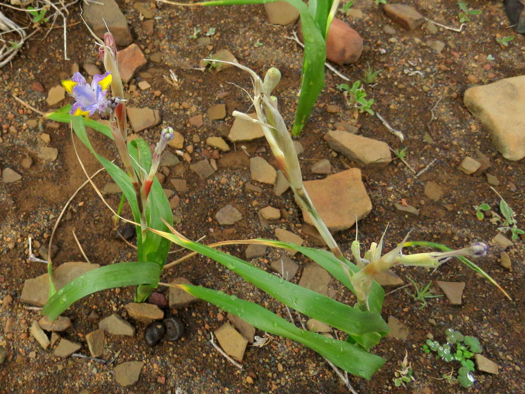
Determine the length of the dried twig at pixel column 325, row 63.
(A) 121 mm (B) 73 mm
B
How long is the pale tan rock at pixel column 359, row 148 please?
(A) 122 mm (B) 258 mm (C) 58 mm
C
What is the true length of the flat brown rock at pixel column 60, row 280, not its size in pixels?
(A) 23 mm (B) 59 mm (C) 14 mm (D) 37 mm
B
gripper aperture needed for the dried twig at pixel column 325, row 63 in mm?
3 mm
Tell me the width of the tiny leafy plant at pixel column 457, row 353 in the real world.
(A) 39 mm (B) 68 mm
A
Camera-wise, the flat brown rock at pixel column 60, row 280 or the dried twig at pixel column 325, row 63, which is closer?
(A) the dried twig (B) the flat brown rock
B
